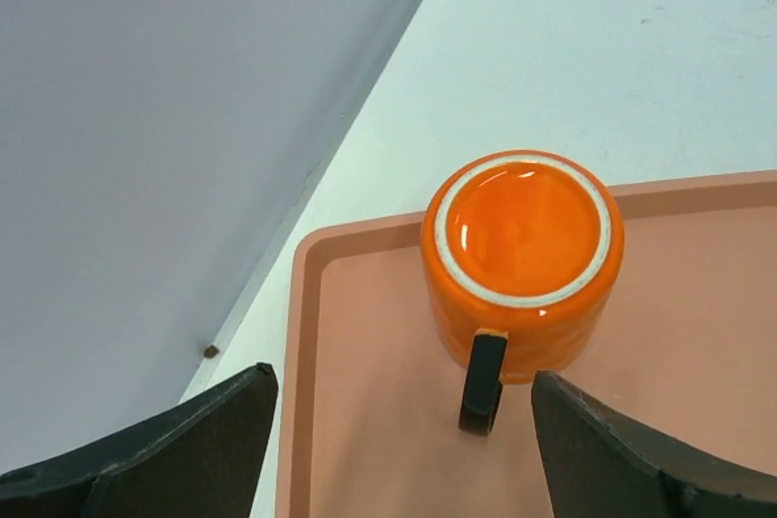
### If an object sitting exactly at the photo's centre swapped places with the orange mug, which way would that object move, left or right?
right

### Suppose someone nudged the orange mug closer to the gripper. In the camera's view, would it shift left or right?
left

